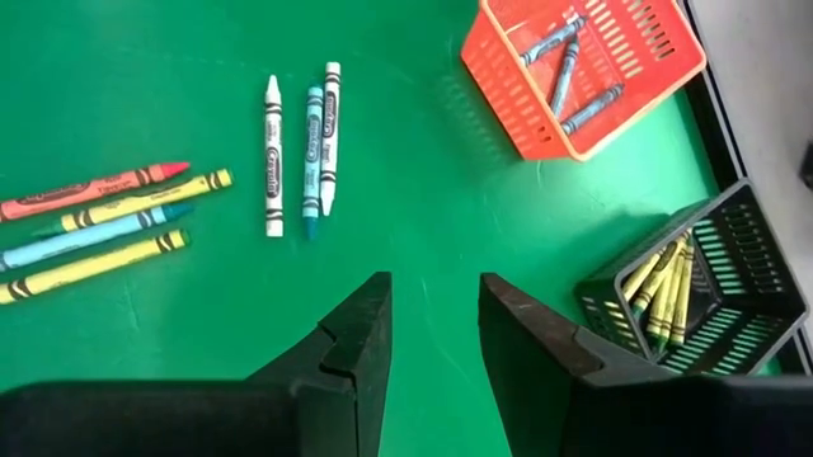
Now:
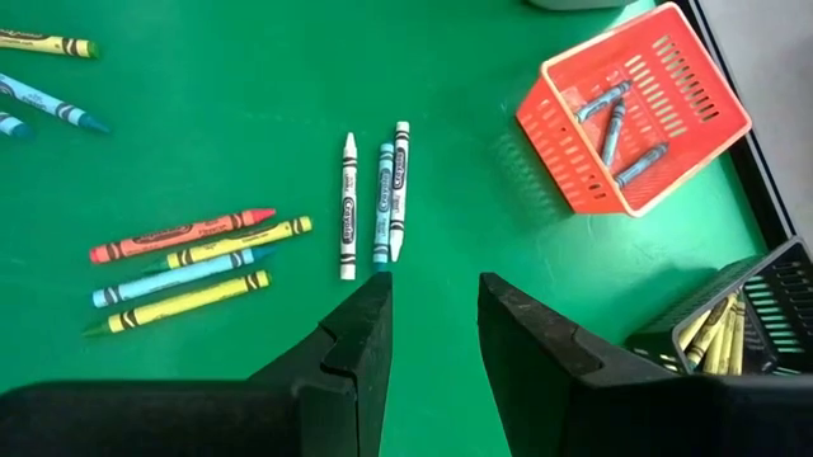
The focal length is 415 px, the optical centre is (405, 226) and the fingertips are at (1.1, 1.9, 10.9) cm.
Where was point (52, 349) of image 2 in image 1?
out of view
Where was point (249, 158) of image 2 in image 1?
[155, 105]
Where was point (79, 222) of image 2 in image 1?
out of view
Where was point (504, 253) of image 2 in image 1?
[450, 203]
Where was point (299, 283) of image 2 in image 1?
[220, 242]
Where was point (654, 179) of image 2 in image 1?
[606, 122]
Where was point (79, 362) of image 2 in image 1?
out of view
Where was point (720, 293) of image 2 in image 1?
[667, 238]
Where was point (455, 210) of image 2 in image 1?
[394, 158]
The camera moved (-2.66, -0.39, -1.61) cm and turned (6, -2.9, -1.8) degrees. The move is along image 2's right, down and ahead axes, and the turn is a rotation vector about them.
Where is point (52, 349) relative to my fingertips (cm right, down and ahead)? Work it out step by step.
In image 1: out of view, so can't triangulate
Depth by eye ≈ 19.7 cm
Right of the camera ≈ -17.0 cm
Down from the camera ≈ 5.9 cm
Offset = (right, down, depth) - fingertips = (-17.0, 5.9, 19.7) - (1.1, 1.9, 10.9) = (-18.1, 4.0, 8.8) cm
Is that point where the fingertips would close? no
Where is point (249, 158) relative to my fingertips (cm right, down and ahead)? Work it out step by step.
In image 1: (155, 105)
Lens distortion: small
Without the rotation = (155, 105) rotated by (-6, 2.9, 1.8) degrees = (192, 147)
Disparity in x = 192 - 249 = -57 px
Pixels from centre = 192 - 405 = -213 px
Depth = (focal length * move right - pixels from centre * move ahead) / disparity = (415 * (-2.66) - (-213) * (-1.61)) / (-57) = (-1103.9 - 342.93) / (-57) = -1446.83 / (-57) = 25.4 cm
Right of the camera = (x - centre x) * depth / focal length = (249 - 405) * 25.4 / 415 = -9.5 cm
Down from the camera = (y - centre y) * depth / focal length = (158 - 226) * 25.4 / 415 = -4.2 cm
Offset = (right, down, depth) - fingertips = (-9.5, -4.2, 25.4) - (1.1, 1.9, 10.9) = (-10.6, -6.1, 14.5) cm
Is that point where the fingertips would close? no
